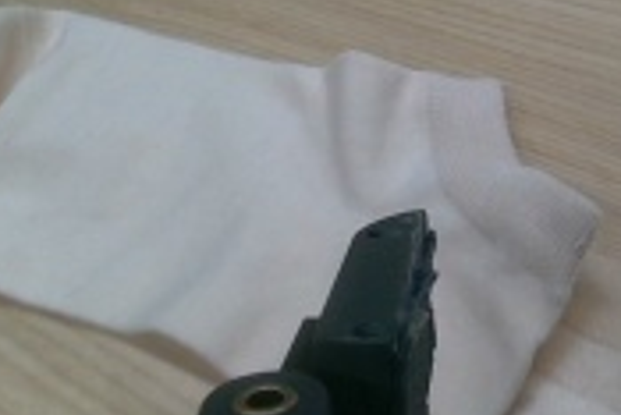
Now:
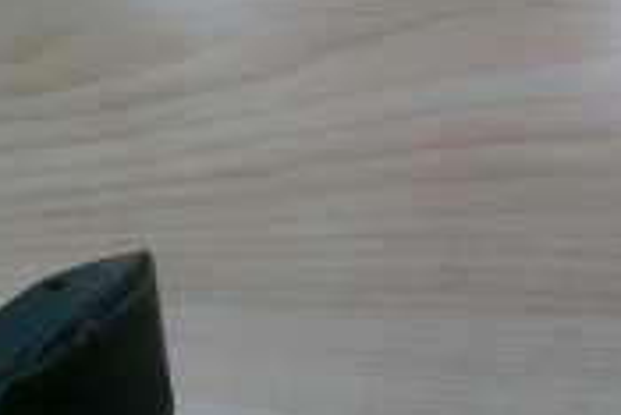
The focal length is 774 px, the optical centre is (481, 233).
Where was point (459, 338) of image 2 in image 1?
out of view
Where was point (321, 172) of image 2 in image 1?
out of view
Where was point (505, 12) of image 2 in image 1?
out of view
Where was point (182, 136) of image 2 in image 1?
out of view
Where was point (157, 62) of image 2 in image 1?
out of view
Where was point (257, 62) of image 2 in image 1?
out of view
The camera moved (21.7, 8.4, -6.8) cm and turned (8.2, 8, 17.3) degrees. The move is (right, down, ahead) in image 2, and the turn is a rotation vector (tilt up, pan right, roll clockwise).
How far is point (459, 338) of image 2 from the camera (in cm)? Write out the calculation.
In image 1: out of view, so can't triangulate
Depth by eye ≈ 13.5 cm
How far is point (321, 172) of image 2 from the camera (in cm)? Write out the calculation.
In image 1: out of view, so can't triangulate
Depth by eye ≈ 16.4 cm
